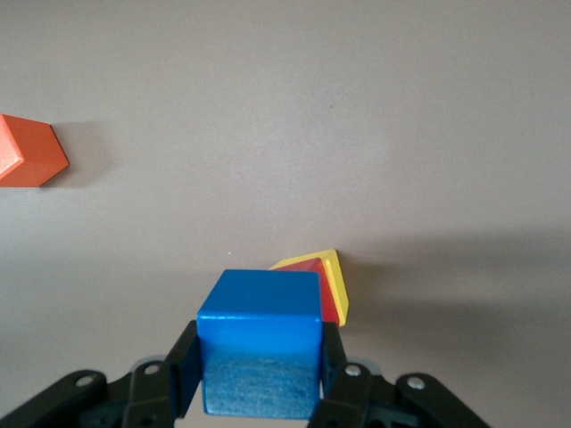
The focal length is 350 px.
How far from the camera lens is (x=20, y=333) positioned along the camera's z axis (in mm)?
378

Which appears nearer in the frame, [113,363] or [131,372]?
[131,372]

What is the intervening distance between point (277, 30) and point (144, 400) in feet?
0.934

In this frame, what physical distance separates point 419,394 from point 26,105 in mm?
437

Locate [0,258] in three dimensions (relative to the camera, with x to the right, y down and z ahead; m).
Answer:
(-0.318, 0.047, 0.378)

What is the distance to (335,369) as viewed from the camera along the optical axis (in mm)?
118

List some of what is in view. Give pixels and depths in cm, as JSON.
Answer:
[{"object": "yellow cube", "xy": [338, 277], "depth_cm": 26.6}, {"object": "blue cube", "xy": [260, 355], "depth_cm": 13.6}]

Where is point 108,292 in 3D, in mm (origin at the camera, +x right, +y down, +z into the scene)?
(-181, 78, 347)

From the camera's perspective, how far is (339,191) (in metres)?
0.286

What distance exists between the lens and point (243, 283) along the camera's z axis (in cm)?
16.4

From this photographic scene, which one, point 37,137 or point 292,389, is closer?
point 292,389

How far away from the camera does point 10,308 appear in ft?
1.244

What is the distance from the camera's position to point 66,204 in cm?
35.3

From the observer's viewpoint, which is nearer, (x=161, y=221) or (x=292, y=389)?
(x=292, y=389)

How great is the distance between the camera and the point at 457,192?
0.265m

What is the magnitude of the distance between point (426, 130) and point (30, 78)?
39.0 cm

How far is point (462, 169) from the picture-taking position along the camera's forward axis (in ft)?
0.863

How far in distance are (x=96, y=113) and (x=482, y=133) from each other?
0.346 metres
